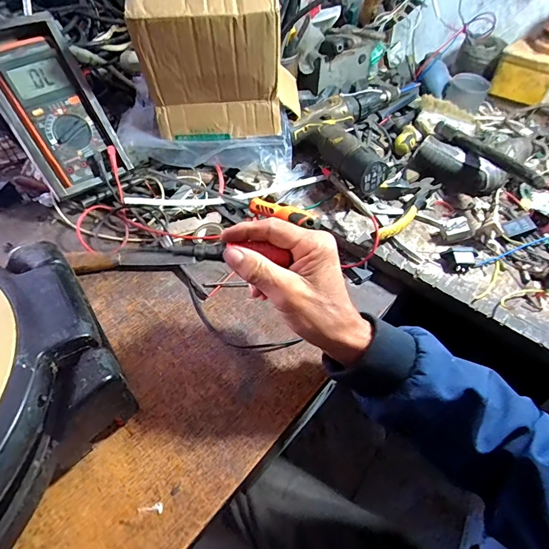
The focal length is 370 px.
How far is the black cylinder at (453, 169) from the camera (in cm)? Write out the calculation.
Endpoints: (414, 151), (498, 188)
True size ~ 13.2 cm
Apparent size = sqrt((498 - 414)**2 + (188 - 151)**2) = 92 px
Depth = focal length * true size / apparent size = 370 * 13.2 / 92 = 53.1 cm
